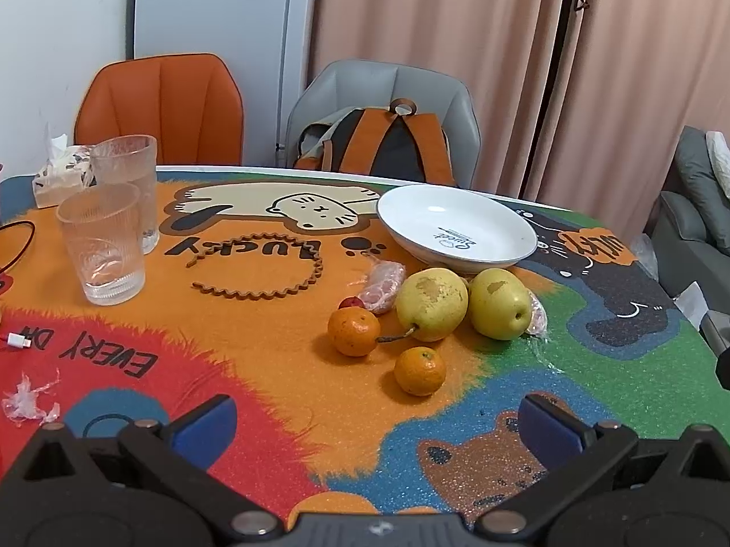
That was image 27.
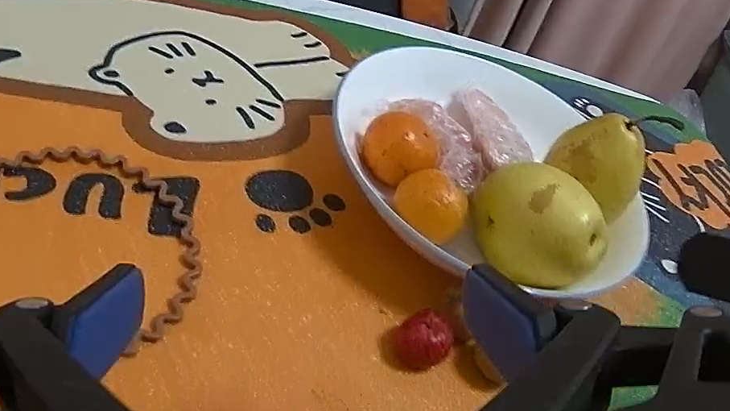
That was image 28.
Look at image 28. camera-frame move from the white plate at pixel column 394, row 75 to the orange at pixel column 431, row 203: 5mm to the right, 70mm down and 92mm back
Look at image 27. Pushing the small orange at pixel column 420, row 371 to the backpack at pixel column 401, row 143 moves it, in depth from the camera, farther
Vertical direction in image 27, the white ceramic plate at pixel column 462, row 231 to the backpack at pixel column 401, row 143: up.
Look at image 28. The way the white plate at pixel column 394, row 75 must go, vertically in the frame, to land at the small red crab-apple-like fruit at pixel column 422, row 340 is down.
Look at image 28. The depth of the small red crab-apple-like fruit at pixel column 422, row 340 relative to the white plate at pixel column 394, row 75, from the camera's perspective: closer.
